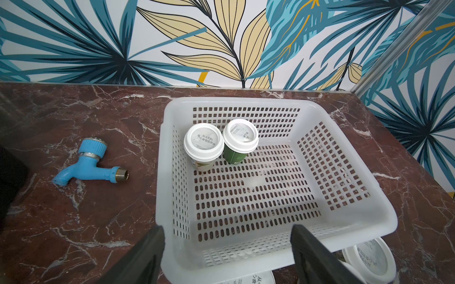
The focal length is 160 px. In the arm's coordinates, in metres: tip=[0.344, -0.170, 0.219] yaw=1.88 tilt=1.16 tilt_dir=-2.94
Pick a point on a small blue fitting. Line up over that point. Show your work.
Small blue fitting: pixel (86, 164)
Where the gripper would land: (201, 257)
Offset right in the picture: about -0.207 m
Offset up in the picture: about 0.124 m
Picture right, in the arm's axes = (cos(yaw), sin(yaw)) = (cos(1.88), sin(1.88)) = (-0.304, 0.953)
Picture up, in the arm's axes = (-sin(yaw), cos(yaw)) = (-0.953, -0.304)
Move = offset right * picture right + offset up * picture up = -0.207 * (-0.304, 0.953) + 0.124 * (-0.953, -0.304) = (-0.055, -0.235) m
New position = tip + move = (0.344, -0.170) + (-0.055, -0.235) = (0.289, -0.405) m
Distance to move = sqrt((-0.055)^2 + (-0.235)^2) = 0.241 m
Lined up before the move (within 0.02 m)? 0.241 >= 0.02, so no
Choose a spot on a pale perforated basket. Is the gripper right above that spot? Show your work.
Pale perforated basket: pixel (344, 187)
Where the gripper would land: (201, 257)
Offset right in the picture: about 0.266 m
Offset up in the picture: about 0.108 m
Picture right, in the arm's axes = (cos(yaw), sin(yaw)) = (cos(1.88), sin(1.88)) = (-0.304, 0.953)
Picture up, in the arm's axes = (-sin(yaw), cos(yaw)) = (-0.953, -0.304)
Move = offset right * picture right + offset up * picture up = 0.266 * (-0.304, 0.953) + 0.108 * (-0.953, -0.304) = (-0.184, 0.221) m
New position = tip + move = (0.344, -0.170) + (-0.184, 0.221) = (0.160, 0.051) m
Distance to move = sqrt((-0.184)^2 + 0.221^2) = 0.288 m
Lined up (within 0.02 m)? 0.288 >= 0.02, so no
